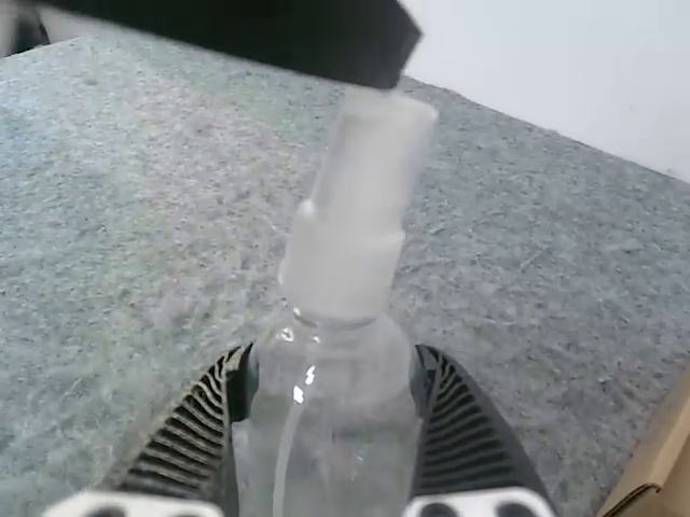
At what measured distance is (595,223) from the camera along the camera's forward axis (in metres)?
0.370

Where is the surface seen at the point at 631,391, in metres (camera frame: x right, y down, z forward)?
(0.152, 0.073, 0.268)

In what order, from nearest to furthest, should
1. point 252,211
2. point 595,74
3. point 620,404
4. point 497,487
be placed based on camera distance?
point 497,487 → point 620,404 → point 252,211 → point 595,74

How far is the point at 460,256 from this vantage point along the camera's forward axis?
33.4cm

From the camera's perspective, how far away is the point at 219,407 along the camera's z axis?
0.099m

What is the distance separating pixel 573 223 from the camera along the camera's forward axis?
1.209ft

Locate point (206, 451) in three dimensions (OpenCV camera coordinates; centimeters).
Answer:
(-2.7, 3.5, 8.8)

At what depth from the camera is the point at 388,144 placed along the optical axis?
9.6cm

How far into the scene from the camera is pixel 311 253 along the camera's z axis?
10.7cm

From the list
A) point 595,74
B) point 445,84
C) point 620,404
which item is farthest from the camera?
point 445,84

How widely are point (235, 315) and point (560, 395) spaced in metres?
0.187

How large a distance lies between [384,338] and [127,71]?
0.509 metres

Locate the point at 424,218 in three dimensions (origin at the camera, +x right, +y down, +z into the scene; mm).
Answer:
(52, -31, 361)

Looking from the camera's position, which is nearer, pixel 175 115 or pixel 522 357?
pixel 522 357

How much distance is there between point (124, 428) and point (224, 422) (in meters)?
0.167

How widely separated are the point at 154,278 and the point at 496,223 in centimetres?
24.1

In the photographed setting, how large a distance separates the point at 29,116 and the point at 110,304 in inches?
10.38

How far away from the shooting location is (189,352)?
0.264 metres

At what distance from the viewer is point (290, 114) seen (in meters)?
0.460

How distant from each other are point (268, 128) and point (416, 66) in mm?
204

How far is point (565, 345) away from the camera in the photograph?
28.7cm

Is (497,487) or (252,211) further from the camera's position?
(252,211)

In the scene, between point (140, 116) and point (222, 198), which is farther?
point (140, 116)
